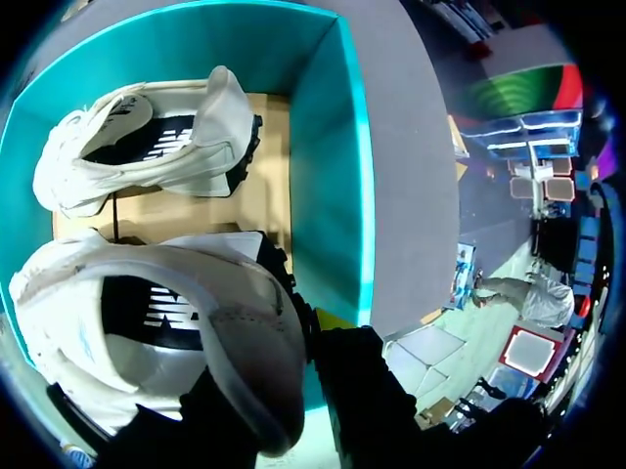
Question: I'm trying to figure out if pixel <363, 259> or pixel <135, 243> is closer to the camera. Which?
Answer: Pixel <363, 259>

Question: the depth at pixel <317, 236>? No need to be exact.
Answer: 16 centimetres

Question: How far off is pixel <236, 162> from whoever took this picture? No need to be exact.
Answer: 15 centimetres

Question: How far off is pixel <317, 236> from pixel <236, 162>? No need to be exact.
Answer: 9 centimetres

